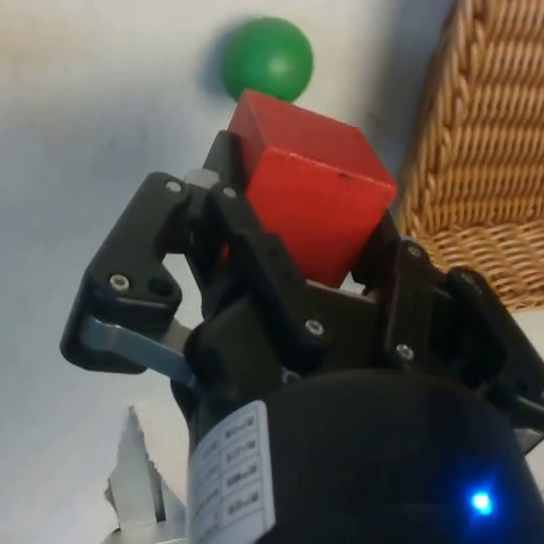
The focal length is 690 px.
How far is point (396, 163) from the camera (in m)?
0.410
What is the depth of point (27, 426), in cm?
48.8
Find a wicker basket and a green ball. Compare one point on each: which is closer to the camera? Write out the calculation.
Wicker basket: pixel (485, 172), depth ≈ 41.3 cm
Green ball: pixel (269, 56), depth ≈ 31.0 cm
Compare the depths: 31.0 < 41.3
Answer: green ball
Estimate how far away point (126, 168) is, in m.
0.373
